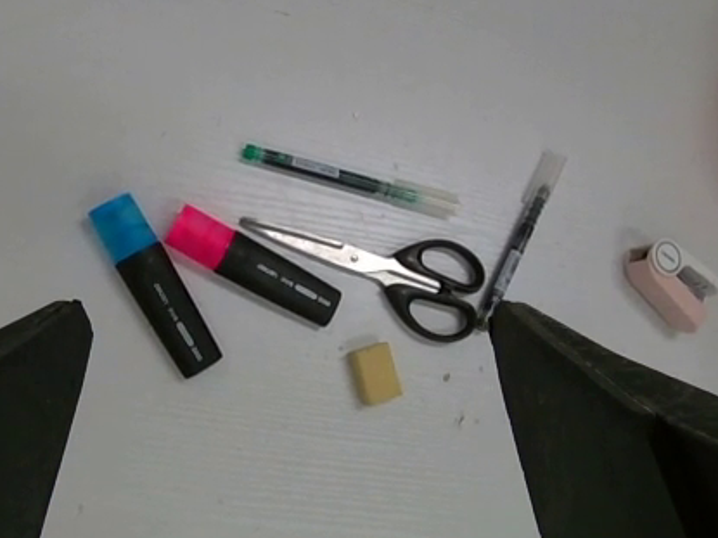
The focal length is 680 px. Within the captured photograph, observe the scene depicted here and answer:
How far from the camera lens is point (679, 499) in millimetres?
79

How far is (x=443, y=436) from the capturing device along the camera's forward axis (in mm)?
414

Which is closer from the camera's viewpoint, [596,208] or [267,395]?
[267,395]

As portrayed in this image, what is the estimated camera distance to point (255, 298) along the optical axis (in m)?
0.387

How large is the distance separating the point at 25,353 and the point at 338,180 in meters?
0.310

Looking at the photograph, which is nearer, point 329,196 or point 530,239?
point 329,196

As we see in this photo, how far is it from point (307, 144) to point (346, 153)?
2.6 centimetres

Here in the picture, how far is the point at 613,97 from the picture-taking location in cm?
51.0

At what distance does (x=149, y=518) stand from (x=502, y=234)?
10.81 inches

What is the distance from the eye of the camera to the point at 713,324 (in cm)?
50.4

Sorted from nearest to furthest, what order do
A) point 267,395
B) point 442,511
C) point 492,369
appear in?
point 267,395 < point 442,511 < point 492,369

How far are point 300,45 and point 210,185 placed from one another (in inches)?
4.42

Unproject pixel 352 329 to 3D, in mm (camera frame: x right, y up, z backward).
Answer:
(-5, -36, -404)

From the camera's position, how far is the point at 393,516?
0.394 meters

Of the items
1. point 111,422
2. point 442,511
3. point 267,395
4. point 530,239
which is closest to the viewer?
point 111,422

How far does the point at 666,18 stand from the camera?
54.6cm

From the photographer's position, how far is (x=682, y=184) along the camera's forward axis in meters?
0.519

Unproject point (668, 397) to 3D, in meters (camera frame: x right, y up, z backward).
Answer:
(0.041, -0.017, -0.094)

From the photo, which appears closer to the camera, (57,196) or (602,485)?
(602,485)

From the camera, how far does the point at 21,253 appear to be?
34.6cm

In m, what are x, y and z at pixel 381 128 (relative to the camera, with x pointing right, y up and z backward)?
(0.014, 0.090, -0.435)

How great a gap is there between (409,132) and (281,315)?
0.489ft

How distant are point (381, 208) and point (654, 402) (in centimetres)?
33.9
